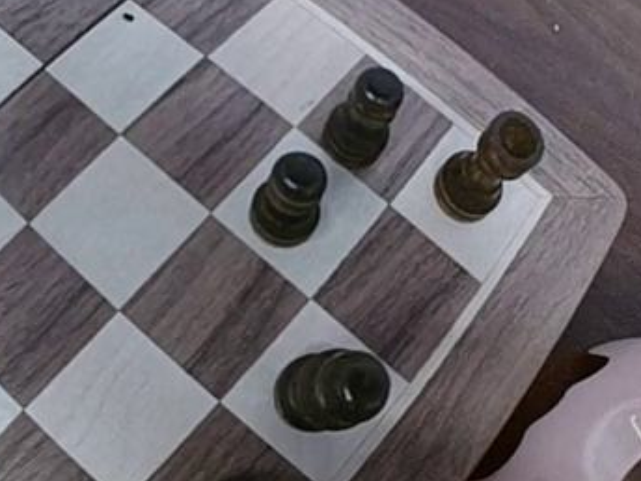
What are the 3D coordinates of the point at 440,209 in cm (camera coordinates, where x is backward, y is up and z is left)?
(-15.5, 0.7, -3.0)

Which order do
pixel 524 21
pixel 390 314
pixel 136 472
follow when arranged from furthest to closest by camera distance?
pixel 524 21
pixel 390 314
pixel 136 472

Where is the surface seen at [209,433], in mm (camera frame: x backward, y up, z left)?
(-129, -41, 23)

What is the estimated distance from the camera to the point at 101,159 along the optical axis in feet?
0.464

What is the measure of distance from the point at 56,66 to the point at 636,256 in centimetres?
18.4

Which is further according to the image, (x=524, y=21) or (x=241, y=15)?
(x=524, y=21)

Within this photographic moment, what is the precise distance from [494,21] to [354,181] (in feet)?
0.332

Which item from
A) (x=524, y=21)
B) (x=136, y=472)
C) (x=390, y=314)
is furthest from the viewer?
(x=524, y=21)

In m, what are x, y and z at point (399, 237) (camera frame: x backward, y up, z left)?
(-0.151, 0.001, -0.019)

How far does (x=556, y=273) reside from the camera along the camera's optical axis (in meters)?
0.157

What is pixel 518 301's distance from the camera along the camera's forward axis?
15.2cm

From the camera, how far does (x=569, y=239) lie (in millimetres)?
160

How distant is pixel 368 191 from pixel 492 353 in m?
0.049

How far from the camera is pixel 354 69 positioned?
0.162m

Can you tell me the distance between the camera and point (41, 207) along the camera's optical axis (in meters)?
0.135

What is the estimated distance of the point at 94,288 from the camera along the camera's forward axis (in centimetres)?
13.3

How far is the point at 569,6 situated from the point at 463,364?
0.505 ft

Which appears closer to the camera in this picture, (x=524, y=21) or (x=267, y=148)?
(x=267, y=148)

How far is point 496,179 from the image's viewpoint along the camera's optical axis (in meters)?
0.140

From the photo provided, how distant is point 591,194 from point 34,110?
14.9 centimetres

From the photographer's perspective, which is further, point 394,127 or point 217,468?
point 394,127

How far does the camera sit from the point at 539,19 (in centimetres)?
21.5

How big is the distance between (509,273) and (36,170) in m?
0.118
